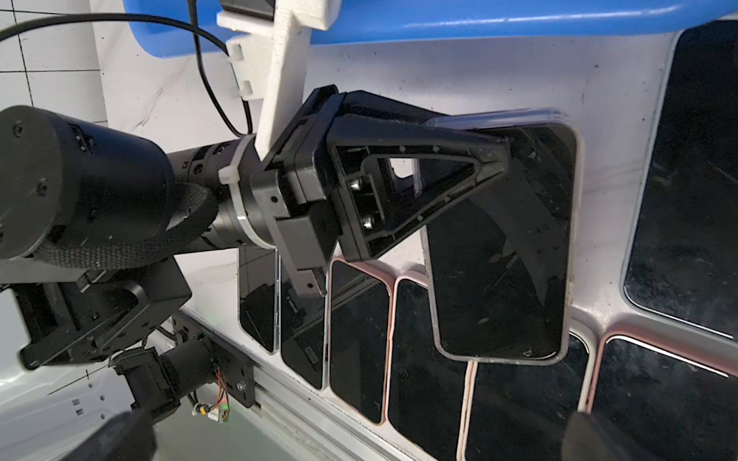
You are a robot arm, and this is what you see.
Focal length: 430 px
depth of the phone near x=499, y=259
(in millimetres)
261 mm
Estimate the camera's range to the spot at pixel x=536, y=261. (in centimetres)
24.9 cm
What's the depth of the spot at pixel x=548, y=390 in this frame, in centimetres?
30.6 cm
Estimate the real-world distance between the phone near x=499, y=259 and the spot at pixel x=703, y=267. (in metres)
0.102 m
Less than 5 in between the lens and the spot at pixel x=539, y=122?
no
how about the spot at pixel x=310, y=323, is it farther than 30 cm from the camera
yes
